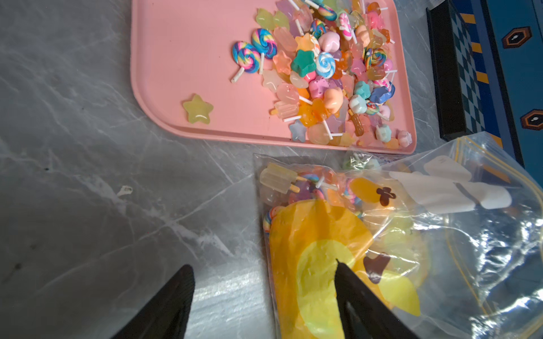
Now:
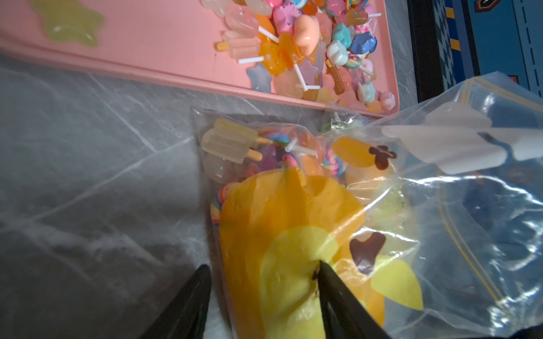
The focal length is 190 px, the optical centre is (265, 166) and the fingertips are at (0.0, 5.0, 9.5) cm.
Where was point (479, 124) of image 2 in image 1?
[462, 177]
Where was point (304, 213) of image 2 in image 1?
[328, 231]
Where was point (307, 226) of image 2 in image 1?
[330, 239]
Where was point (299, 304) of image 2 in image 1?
[323, 292]
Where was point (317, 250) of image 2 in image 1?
[336, 256]
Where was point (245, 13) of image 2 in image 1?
[291, 90]
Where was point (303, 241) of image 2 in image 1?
[327, 249]
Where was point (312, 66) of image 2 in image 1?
[337, 120]
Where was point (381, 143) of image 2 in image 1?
[386, 185]
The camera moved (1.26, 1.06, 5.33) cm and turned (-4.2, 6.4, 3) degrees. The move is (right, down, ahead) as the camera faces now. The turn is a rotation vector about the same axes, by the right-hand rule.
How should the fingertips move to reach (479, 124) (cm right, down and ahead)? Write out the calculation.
In image 1: (462, 177)
Lens distortion: small
Corrected for the turn = (462, 177) rotated by (4.2, -6.4, -3) degrees = (422, 154)
Shift in x = 422 - 479 = -57 px
Pixels from centre = 422 - 265 = 157 px
Depth = (focal length * move right - pixels from centre * move ahead) / shift = (190 * 1.26 - 157 * 5.33) / (-57) = (239.4 - 836.81) / (-57) = -597.41 / (-57) = 10.5 cm
Right of the camera = (x - centre x) * depth / focal length = (479 - 265) * 10.5 / 190 = 11.8 cm
Down from the camera = (y - centre y) * depth / focal length = (124 - 166) * 10.5 / 190 = -2.3 cm
From the fingertips = (right, down, depth) - fingertips = (11.8, -2.3, 10.5) - (0.0, 5.0, 9.5) = (11.8, -7.3, 1.0) cm
Is that point where the fingertips would close? no
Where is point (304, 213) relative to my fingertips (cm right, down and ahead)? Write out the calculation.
In image 1: (328, 231)
Lens distortion: small
Corrected for the turn = (328, 231) rotated by (4.2, -6.4, -3) degrees = (307, 211)
Shift in x = 307 - 304 = 3 px, too small to triangulate
Estimated depth ≈ 9.1 cm
Right of the camera ≈ 1.8 cm
Down from the camera ≈ 2.1 cm
From the fingertips = (right, down, depth) - fingertips = (1.8, 2.1, 9.1) - (0.0, 5.0, 9.5) = (1.8, -2.9, -0.4) cm
Is that point where the fingertips would close? no
